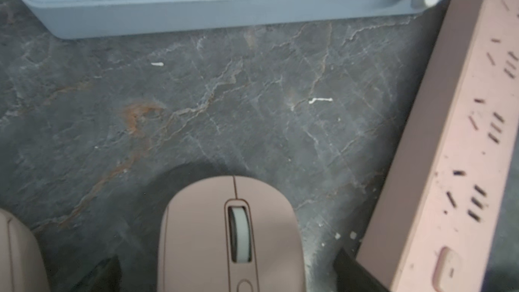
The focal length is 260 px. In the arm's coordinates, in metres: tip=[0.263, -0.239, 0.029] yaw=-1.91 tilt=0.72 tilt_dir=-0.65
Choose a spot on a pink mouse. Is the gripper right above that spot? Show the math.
Pink mouse: at (231, 262)
Spot straight below the gripper: (226, 268)
Offset right in the picture: about 0.001 m
Offset up in the picture: about 0.004 m
Picture right, in the arm's axes = (cos(yaw), sin(yaw)) = (cos(-1.91), sin(-1.91)) = (-0.333, -0.943)
Picture up, in the arm's axes = (-sin(yaw), cos(yaw)) = (0.943, -0.333)
Move = offset right * picture right + offset up * picture up = 0.001 * (-0.333, -0.943) + 0.004 * (0.943, -0.333) = (0.003, -0.002) m
Target = tip + move = (0.263, -0.239) + (0.003, -0.002) = (0.266, -0.241) m
Length of the move = sqrt(0.003^2 + (-0.002)^2) = 0.004 m
Lined up (within 0.02 m)? 0.004 < 0.02, so yes
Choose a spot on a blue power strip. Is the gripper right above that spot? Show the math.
Blue power strip: at (219, 9)
Spot straight below the gripper: (226, 268)
Offset right in the picture: about -0.002 m
Offset up in the picture: about 0.103 m
Picture right, in the arm's axes = (cos(yaw), sin(yaw)) = (cos(-1.91), sin(-1.91)) = (-0.333, -0.943)
Picture up, in the arm's axes = (-sin(yaw), cos(yaw)) = (0.943, -0.333)
Move = offset right * picture right + offset up * picture up = -0.002 * (-0.333, -0.943) + 0.103 * (0.943, -0.333) = (0.098, -0.032) m
Target = tip + move = (0.263, -0.239) + (0.098, -0.032) = (0.361, -0.271) m
Length of the move = sqrt(0.098^2 + (-0.032)^2) = 0.103 m
Lined up (within 0.02 m)? 0.103 >= 0.02, so no
